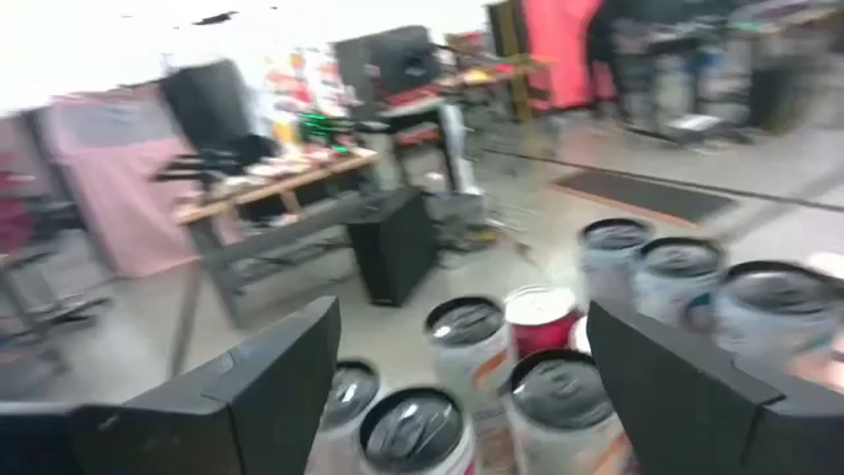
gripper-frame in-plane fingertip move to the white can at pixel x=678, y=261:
Right: 158 millimeters, down: 54 millimeters.
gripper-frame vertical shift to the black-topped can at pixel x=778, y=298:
Down: 53 millimeters.
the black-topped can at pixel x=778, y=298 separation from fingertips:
220 millimeters.
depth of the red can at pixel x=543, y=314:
322 millimeters.
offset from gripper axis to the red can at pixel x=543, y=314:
Right: 78 millimeters, down: 107 millimeters.
